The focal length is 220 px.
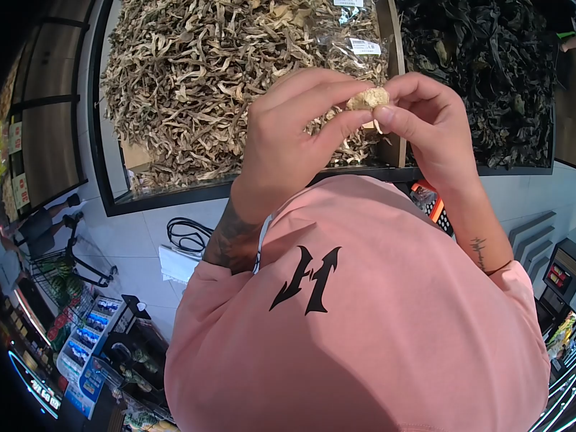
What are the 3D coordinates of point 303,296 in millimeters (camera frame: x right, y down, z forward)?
(12, 73, 189)

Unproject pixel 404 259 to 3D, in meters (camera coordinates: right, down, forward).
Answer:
(0.119, 0.046, 0.202)

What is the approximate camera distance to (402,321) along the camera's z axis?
0.502ft

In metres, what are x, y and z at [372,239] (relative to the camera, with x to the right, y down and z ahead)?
(0.096, 0.027, 0.239)

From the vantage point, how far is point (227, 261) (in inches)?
11.15

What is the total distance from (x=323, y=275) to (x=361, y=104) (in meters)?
0.154

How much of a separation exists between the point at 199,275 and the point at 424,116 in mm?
355

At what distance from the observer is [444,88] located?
12.2cm

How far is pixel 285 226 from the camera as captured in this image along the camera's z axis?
1.120 ft

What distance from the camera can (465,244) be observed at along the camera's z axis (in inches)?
8.70

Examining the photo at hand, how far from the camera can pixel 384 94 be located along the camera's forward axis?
5.17 inches

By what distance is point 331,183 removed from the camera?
0.366 metres

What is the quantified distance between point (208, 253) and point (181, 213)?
133.7cm

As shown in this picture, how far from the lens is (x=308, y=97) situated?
0.416ft

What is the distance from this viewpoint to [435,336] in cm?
13.1

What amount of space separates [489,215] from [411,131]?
15.2cm

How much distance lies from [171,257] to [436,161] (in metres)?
1.859

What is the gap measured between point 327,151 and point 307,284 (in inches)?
4.73
